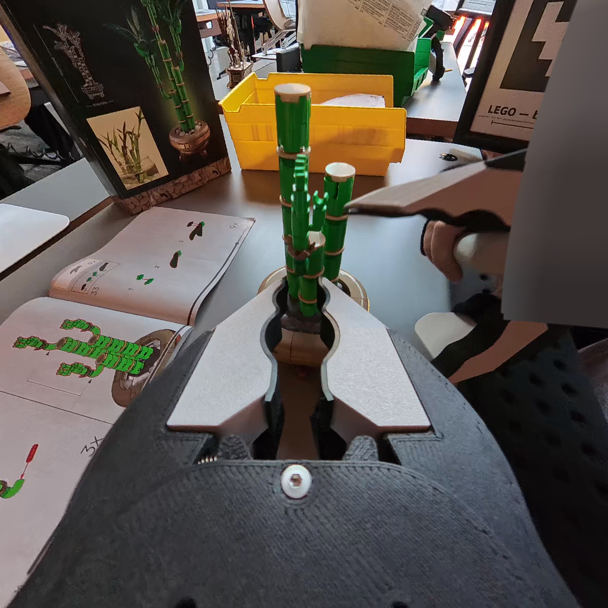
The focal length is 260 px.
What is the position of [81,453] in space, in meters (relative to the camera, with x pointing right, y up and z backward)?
(-0.163, -0.110, -0.187)

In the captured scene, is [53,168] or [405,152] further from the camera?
[53,168]

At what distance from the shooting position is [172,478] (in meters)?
0.051

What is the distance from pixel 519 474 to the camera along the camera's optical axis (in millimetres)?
162

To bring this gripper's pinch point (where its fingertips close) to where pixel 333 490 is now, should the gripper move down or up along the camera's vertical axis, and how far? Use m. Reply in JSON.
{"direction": "down", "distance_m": 0.050}

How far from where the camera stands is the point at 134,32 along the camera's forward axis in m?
0.287

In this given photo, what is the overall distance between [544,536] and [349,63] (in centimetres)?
84.7

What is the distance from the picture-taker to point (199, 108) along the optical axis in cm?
37.6

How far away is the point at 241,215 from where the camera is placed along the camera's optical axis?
38.2cm

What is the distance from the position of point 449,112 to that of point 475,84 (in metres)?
0.183

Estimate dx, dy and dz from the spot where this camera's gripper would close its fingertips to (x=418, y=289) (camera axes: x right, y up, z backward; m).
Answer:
(0.130, 0.002, -0.135)

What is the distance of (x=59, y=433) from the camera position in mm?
196

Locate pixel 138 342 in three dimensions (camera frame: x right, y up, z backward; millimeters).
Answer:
(-154, -36, -238)

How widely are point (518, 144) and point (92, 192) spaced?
2.443ft

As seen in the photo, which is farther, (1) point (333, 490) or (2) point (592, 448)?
(2) point (592, 448)

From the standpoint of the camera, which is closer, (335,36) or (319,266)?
(319,266)

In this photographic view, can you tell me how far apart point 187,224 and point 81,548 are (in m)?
0.382

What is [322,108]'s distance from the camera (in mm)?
377

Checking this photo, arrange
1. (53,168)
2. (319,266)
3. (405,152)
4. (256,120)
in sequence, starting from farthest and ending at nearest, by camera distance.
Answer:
(53,168) → (405,152) → (256,120) → (319,266)

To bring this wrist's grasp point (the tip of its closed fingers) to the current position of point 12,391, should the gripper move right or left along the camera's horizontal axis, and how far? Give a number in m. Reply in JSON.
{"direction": "left", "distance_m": 0.244}

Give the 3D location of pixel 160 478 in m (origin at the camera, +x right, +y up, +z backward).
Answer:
(-0.031, -0.037, -0.054)

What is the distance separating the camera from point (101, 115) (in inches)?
11.88

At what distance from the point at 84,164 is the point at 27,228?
0.214 m

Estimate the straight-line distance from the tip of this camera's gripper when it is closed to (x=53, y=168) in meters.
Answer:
2.782

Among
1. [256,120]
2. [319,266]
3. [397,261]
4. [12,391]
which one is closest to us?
[319,266]

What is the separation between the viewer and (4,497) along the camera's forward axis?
0.171m

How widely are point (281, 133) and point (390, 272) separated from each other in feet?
0.734
